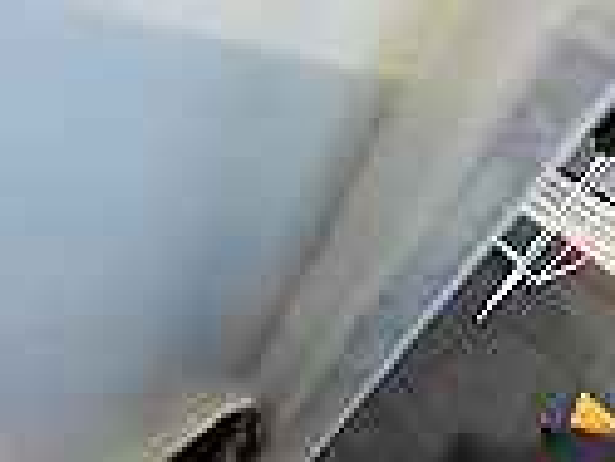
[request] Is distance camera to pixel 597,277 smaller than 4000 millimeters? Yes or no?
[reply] Yes
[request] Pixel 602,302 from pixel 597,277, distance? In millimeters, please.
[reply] 208 millimeters
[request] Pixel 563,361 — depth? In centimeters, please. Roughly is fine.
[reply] 162 centimeters
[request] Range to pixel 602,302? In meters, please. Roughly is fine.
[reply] 2.02 meters
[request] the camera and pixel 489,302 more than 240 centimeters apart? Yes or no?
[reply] No
